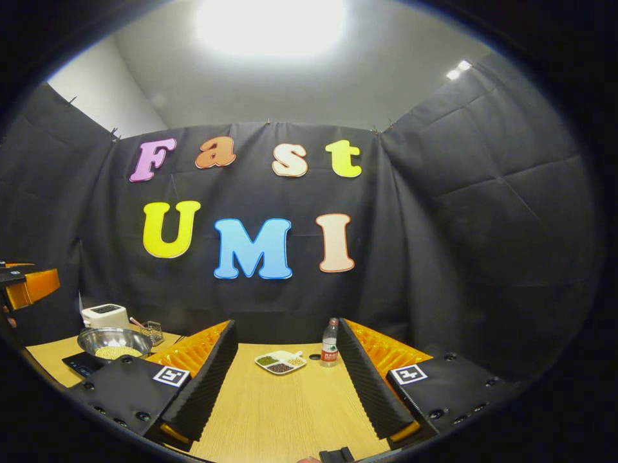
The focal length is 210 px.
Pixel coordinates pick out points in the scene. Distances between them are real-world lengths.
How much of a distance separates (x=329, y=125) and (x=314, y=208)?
68.0cm

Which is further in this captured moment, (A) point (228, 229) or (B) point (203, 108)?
(B) point (203, 108)

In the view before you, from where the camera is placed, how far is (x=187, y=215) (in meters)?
0.891

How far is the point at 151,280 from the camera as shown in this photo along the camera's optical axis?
0.782m

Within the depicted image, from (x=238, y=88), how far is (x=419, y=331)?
2.794 metres

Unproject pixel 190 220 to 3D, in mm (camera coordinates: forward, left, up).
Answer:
(890, 571, 66)

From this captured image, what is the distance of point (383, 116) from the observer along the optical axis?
2.205m

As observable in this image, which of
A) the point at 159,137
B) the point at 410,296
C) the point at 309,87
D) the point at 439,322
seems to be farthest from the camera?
the point at 309,87

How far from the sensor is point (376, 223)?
100.5cm

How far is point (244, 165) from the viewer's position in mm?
1015

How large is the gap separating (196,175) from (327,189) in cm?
70.8

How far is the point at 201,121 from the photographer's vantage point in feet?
6.966

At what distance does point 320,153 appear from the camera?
1107 mm

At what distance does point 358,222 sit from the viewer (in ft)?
3.343

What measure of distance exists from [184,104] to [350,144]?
2.188 meters

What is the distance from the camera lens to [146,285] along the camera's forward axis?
769 mm

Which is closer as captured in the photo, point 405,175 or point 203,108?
point 405,175

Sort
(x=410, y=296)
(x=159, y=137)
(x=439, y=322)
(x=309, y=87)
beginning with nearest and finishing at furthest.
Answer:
(x=439, y=322), (x=410, y=296), (x=159, y=137), (x=309, y=87)

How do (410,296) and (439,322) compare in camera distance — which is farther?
(410,296)

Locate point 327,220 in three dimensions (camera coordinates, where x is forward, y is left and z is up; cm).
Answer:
(99.5, -8.9, 6.1)

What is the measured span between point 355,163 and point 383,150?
23.1 centimetres

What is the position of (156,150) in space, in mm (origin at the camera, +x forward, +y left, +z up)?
(950, 937, 595)

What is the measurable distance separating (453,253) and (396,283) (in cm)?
32.2
